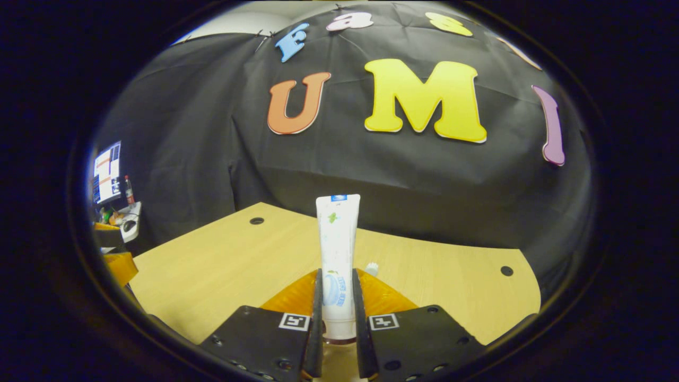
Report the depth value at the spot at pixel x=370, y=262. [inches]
It's 14.4 in away.
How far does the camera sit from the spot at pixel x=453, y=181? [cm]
38.8 cm or so.
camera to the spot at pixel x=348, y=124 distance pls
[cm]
46.1 cm or so.
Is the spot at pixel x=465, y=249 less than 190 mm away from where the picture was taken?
No.
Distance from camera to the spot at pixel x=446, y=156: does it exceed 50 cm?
No.
